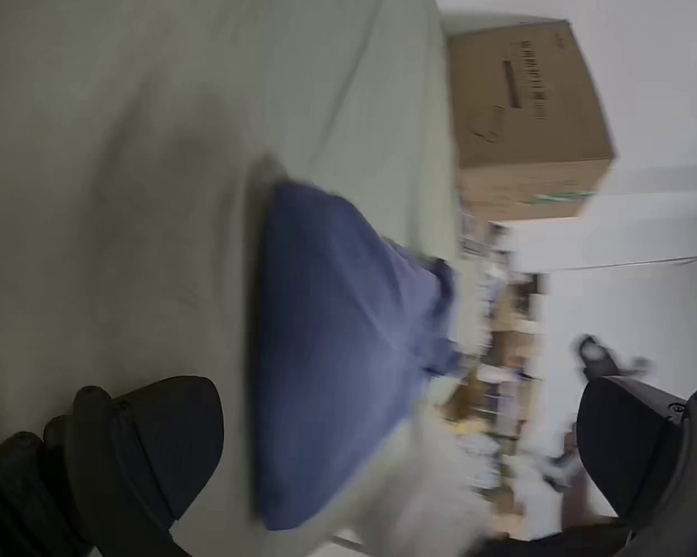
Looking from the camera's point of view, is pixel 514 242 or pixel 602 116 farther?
pixel 514 242

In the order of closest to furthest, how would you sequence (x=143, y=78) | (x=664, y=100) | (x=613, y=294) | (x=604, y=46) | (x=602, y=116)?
(x=143, y=78), (x=602, y=116), (x=604, y=46), (x=664, y=100), (x=613, y=294)

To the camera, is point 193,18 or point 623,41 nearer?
point 193,18

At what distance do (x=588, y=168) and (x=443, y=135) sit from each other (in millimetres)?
497

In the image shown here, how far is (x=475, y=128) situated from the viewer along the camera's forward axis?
32.61 inches

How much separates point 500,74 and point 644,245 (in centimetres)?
320.5

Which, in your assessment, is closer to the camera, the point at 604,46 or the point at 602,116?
the point at 602,116

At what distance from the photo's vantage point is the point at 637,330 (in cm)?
253.4

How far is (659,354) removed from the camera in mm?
2366

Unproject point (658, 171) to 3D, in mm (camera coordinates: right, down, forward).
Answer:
(2503, -773, 1619)

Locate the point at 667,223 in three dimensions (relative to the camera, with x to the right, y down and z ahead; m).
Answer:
(3.546, -0.455, 2.292)

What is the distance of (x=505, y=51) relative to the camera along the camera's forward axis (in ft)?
2.652

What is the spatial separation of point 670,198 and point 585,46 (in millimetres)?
2254

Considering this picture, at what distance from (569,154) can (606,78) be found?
0.785 m

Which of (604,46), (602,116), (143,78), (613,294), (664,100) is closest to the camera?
(143,78)

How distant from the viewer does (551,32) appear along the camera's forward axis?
72.9 centimetres

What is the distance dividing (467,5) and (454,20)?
3.20 inches

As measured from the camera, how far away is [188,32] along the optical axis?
88 millimetres

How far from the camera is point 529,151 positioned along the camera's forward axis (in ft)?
2.444

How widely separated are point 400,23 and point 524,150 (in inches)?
23.92

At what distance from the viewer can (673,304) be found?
232.6 centimetres

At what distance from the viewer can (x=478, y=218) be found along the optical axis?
1.176m

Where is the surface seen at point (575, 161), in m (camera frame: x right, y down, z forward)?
(0.620, -0.309, 0.677)
